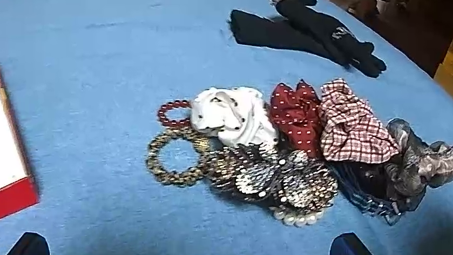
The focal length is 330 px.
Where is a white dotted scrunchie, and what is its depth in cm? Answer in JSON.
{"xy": [234, 116], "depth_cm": 25.8}
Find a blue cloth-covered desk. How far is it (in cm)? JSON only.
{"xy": [113, 59], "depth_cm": 40.4}
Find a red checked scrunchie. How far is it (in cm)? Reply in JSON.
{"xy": [353, 127], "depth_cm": 24.6}
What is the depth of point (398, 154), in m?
0.237
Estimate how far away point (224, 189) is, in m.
0.235
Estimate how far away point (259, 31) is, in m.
0.467
